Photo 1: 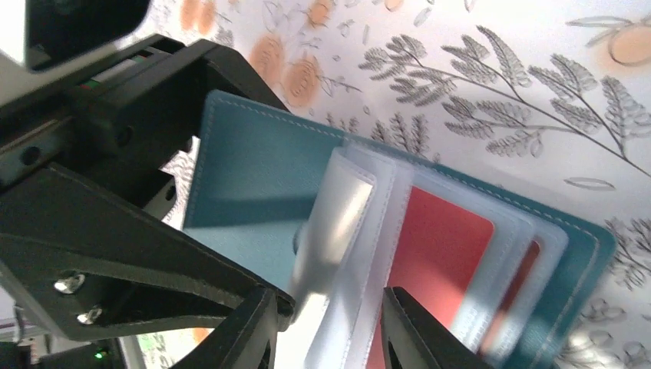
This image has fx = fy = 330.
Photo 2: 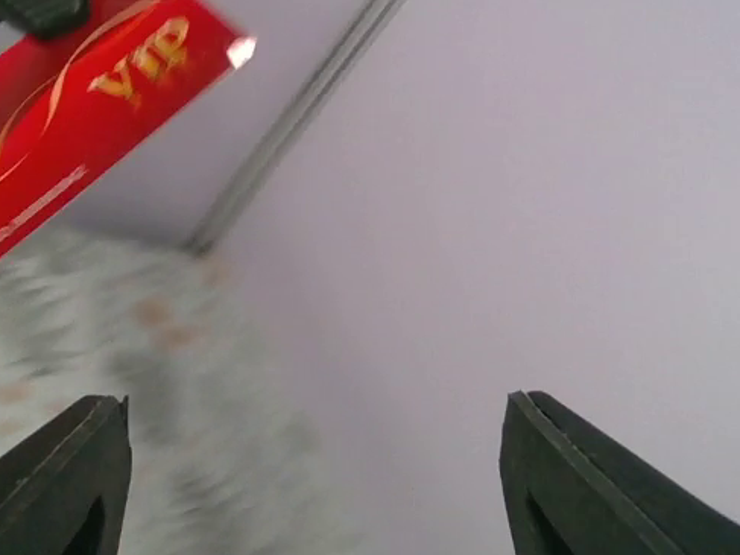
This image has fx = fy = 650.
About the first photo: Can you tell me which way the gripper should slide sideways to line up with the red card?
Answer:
right
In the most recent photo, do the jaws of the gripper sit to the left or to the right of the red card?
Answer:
right
